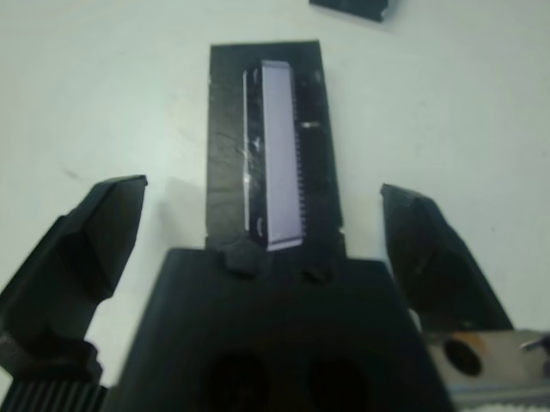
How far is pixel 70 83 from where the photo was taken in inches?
6.00

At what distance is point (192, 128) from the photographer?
0.464 feet

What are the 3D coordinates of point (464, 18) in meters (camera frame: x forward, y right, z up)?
(0.161, 0.135, 0.125)

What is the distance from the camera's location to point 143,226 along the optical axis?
0.126 m

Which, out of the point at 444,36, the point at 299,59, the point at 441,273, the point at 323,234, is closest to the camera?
the point at 441,273

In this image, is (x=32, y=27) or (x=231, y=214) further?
(x=32, y=27)

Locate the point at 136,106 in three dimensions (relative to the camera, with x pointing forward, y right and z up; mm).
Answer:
(146, -71, 58)

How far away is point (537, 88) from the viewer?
0.145m

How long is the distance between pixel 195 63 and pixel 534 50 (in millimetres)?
218

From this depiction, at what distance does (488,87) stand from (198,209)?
18.1cm

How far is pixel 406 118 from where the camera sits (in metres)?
0.140

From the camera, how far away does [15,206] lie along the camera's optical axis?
13.1 centimetres

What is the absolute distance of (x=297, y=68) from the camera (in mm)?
122

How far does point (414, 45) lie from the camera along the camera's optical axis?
15.5 cm

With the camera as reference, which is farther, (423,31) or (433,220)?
(423,31)

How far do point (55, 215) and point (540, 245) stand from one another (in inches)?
9.53

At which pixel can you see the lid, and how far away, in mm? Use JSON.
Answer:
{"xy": [268, 176], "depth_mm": 105}

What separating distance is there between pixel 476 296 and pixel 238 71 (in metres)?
0.124
